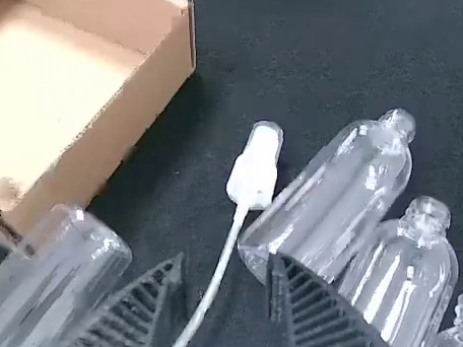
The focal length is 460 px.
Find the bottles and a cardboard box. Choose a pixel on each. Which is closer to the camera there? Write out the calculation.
Bottles: at (338, 195), depth ≈ 20.3 cm
Cardboard box: at (63, 83), depth ≈ 26.8 cm
Compare the depths: 20.3 < 26.8
Closer to the camera: bottles
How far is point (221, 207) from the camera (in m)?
0.231
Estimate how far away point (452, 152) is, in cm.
24.4
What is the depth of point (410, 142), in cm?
24.7
